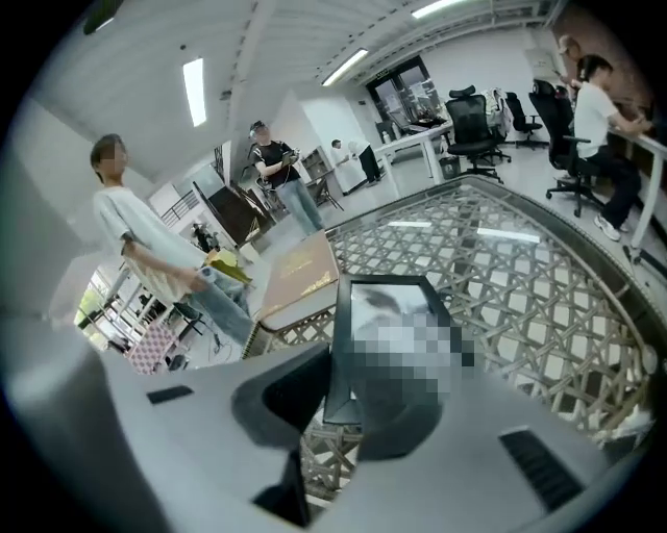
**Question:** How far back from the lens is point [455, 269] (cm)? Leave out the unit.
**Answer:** 19.6

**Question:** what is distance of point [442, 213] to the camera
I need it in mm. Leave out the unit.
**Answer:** 300

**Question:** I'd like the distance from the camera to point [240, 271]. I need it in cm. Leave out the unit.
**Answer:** 210.3

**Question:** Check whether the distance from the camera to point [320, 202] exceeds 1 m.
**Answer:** Yes

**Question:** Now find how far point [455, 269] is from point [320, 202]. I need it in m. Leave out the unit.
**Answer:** 2.773

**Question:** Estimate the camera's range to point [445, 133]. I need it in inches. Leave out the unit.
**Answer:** 51.1

